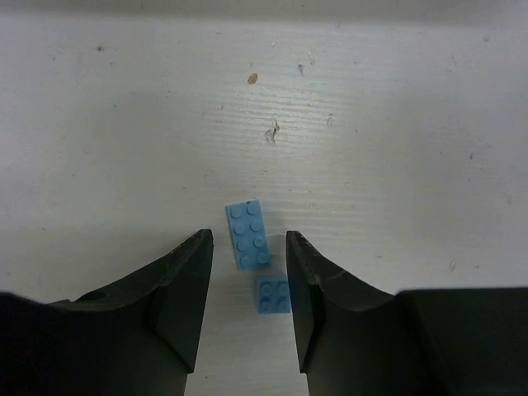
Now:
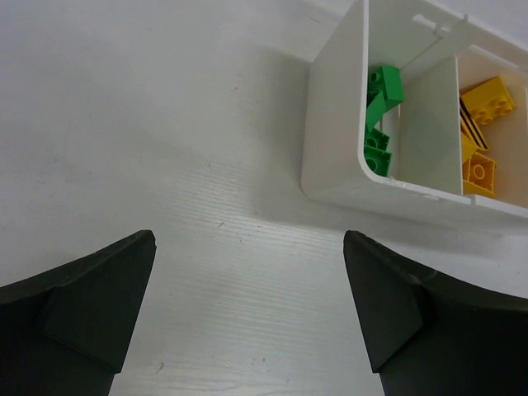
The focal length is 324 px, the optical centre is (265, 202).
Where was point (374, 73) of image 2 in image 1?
out of view
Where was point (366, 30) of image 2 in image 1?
out of view
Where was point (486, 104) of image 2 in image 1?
out of view
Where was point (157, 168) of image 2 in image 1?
out of view
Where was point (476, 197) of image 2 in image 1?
out of view
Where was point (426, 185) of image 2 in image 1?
out of view
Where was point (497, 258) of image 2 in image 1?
[480, 24]
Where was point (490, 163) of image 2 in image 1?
out of view
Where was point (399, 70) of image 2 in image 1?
out of view
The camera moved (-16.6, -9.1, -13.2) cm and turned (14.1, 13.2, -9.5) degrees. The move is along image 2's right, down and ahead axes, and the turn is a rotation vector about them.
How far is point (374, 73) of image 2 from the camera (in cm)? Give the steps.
In image 1: out of view, so can't triangulate
Depth ≈ 28.1 cm
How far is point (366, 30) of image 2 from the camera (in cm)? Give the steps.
In image 1: out of view, so can't triangulate
Depth ≈ 19.2 cm
